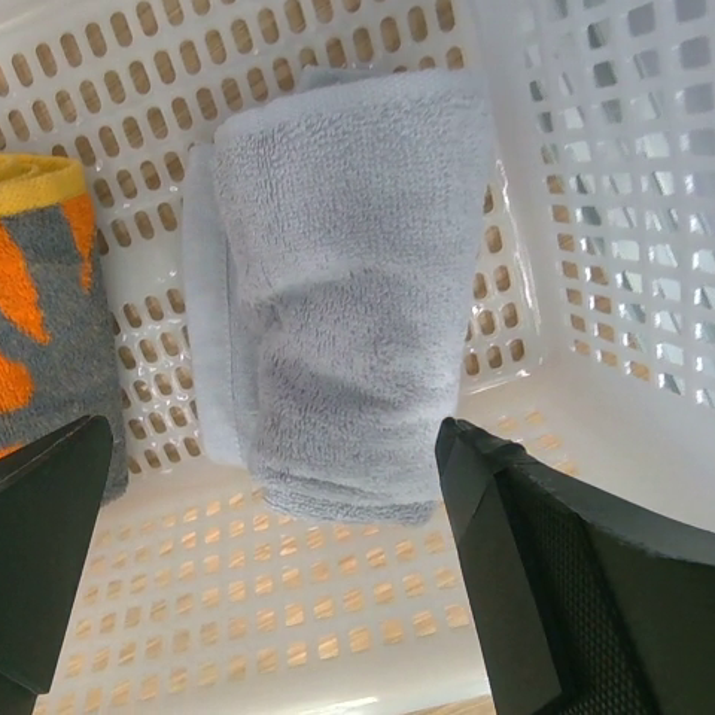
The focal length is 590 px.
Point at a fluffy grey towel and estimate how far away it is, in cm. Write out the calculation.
Location: (332, 252)
Opposite edges: (306, 516), (345, 84)
Size in the image = sqrt((345 - 306)**2 + (516 - 84)**2) = 434 px
Real size ~ 13.2 cm
Depth = focal length * real size / size in the image = 590 * 13.2 / 434 = 17.9 cm
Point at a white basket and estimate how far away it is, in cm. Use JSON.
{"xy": [611, 356], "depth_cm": 20.5}
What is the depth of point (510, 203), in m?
0.221
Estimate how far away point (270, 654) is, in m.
0.189
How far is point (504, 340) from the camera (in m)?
0.239
